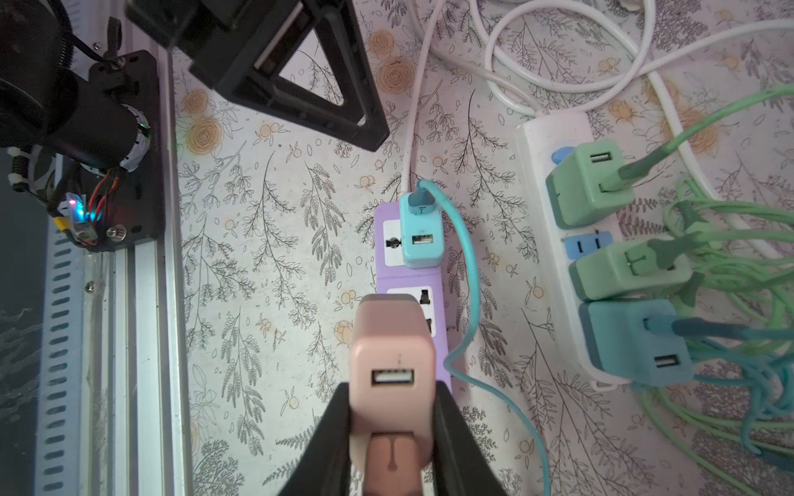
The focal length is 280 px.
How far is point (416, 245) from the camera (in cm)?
16.7
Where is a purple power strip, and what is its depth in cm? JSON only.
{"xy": [408, 278], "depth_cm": 20.8}
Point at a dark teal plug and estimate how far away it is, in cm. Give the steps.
Location: (635, 339)
Edge pixels: (635, 301), (637, 383)
Size in pixels = sqrt((637 - 635)^2 + (383 - 301)^2) = 82 px
Physical size ≈ 4.2 cm
Depth = focal length * physical size / size in pixels = 280 * 4.2 / 82 = 14.3 cm
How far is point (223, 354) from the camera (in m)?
0.241
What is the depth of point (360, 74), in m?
0.134
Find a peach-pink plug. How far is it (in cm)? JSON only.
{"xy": [391, 343], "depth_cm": 7.6}
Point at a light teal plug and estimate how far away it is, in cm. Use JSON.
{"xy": [419, 236], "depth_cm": 17.0}
